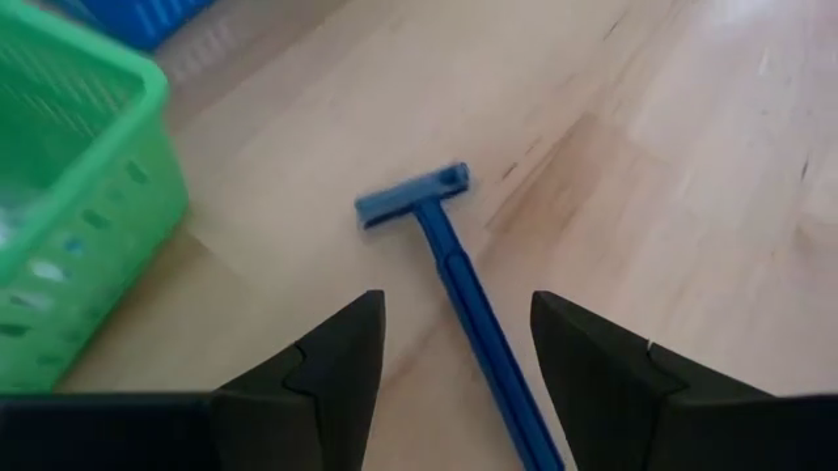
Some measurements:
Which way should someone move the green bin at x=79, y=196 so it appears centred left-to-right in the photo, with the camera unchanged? right
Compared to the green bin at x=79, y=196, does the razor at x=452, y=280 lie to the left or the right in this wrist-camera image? right
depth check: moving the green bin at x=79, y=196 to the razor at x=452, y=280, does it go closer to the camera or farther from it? farther
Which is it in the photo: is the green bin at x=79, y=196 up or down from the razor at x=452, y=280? up
